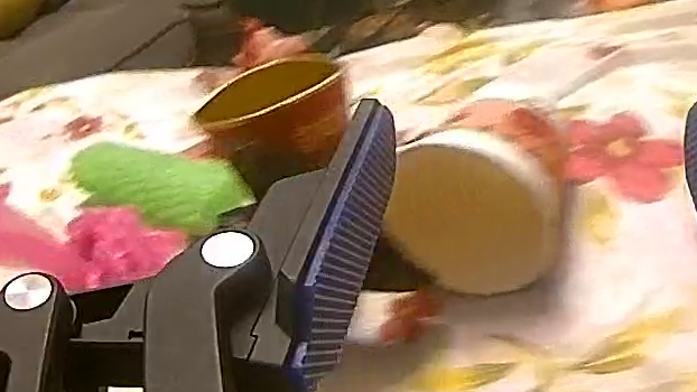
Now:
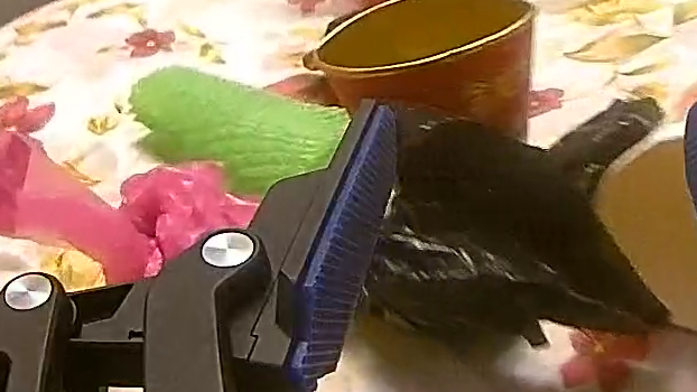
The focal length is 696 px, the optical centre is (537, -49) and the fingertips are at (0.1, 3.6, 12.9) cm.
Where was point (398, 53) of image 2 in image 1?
[246, 110]
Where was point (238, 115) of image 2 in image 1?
[151, 174]
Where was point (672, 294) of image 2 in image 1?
[441, 265]
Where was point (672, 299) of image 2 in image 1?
[443, 270]
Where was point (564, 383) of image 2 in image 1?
[382, 338]
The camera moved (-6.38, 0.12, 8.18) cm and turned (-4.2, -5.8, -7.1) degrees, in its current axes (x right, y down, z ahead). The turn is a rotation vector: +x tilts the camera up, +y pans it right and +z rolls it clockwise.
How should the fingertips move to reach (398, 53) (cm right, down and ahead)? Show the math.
Match in image 1: (246, 110)
Lens distortion: too large to triangulate
Depth ≈ 26.6 cm
Right of the camera = (x − centre x) × depth ÷ focal length = (398 − 537) × 26.6 ÷ 696 = -5.3 cm
Down from the camera = (y − centre y) × depth ÷ focal length = (53 − (-49)) × 26.6 ÷ 696 = 3.9 cm
From the fingertips = (right, down, depth) − fingertips = (-5.3, 3.9, 26.6) − (0.1, 3.6, 12.9) = (-5.4, 0.3, 13.7) cm
Is that point where the fingertips would close? no
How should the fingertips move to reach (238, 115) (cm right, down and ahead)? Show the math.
Match in image 1: (151, 174)
Lens distortion: too large to triangulate
Depth ≈ 29.7 cm
Right of the camera ≈ -14.0 cm
Down from the camera ≈ 7.7 cm
From the fingertips = (right, down, depth) − fingertips = (-14.0, 7.7, 29.7) − (0.1, 3.6, 12.9) = (-14.1, 4.1, 16.8) cm
Is that point where the fingertips would close? no
